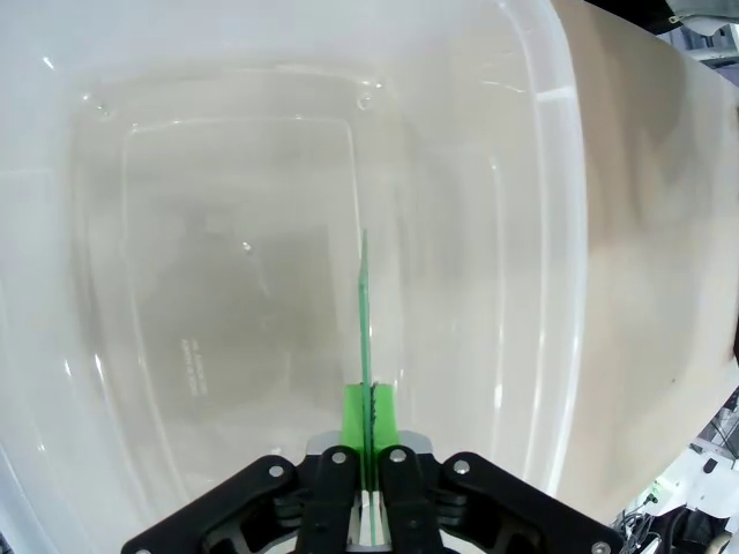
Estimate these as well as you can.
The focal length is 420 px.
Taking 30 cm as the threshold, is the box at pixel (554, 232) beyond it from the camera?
Nope.

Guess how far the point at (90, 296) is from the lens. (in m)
0.164 m.

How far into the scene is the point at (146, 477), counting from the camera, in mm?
186 mm.

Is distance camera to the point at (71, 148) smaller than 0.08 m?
Nope.

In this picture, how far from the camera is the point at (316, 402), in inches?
8.6 in.

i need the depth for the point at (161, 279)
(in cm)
17.7 cm.

